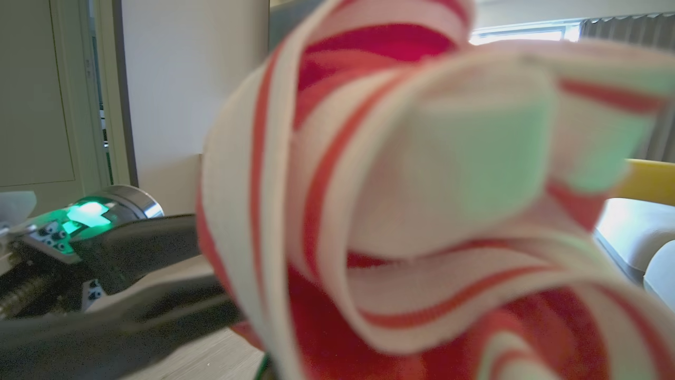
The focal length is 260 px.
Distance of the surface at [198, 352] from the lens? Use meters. The surface at [198, 352] sits about 0.731 m away.
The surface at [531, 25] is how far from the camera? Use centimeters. Approximately 255.0 cm.
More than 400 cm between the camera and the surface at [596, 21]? Nope.
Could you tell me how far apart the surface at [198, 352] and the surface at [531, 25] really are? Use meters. Best guess: 3.668 m.
